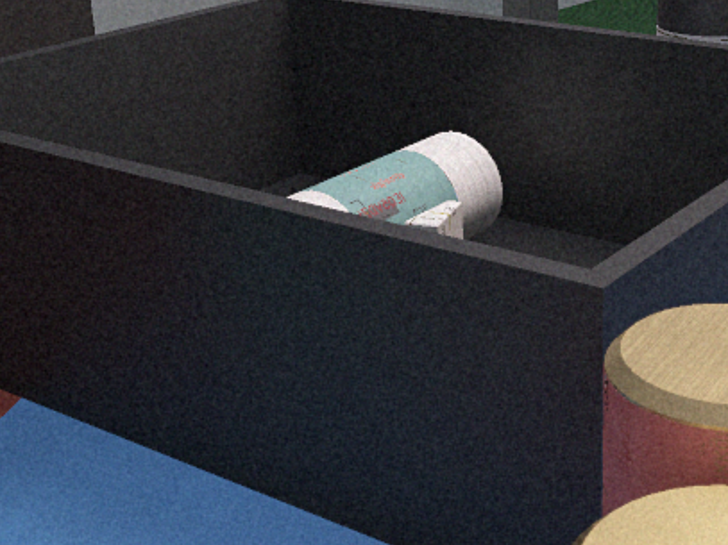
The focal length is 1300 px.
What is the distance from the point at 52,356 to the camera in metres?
0.565

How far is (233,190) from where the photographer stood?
46.6 centimetres

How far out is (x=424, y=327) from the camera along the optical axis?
0.420 meters

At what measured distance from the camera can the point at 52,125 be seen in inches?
27.35

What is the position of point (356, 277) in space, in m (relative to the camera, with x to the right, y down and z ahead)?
(-0.002, 0.002, 0.433)

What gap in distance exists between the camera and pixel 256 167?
81.9cm

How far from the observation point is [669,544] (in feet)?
0.888

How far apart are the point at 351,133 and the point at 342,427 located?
14.81 inches

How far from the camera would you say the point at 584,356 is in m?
0.382

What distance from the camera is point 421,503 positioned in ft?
1.475

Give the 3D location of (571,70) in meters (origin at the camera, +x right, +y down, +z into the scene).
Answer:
(0.112, -0.109, 0.692)

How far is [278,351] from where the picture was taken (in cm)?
47.1

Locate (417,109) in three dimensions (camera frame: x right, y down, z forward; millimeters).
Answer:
(32, -97, 770)
